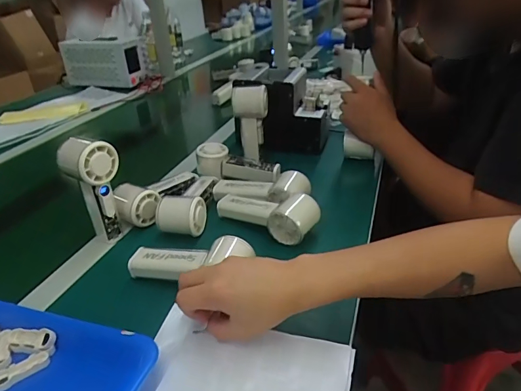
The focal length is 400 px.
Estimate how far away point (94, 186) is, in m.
0.53
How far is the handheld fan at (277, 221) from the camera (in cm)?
58.3
